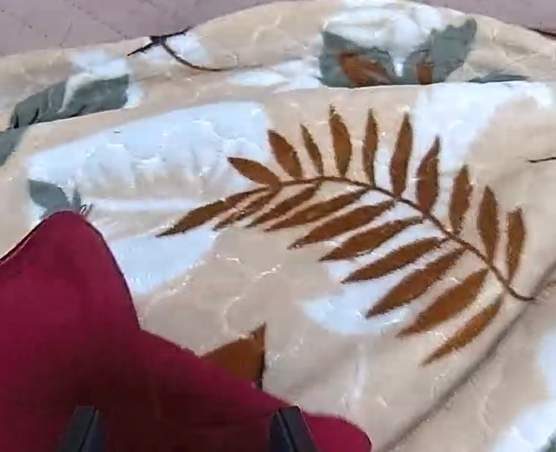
Check whether the spot at pixel (184, 390) lies at a greater depth than the spot at pixel (160, 317). Format: JSON
Answer: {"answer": false}
Estimate the depth separation of the spot at pixel (214, 322) relative to the spot at pixel (519, 397). Report lengths in metres. Format: JSON
Answer: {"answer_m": 0.04}
Is the spot at pixel (289, 344) nearer than 0.08 m to the camera or not? Format: JSON
Answer: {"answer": false}
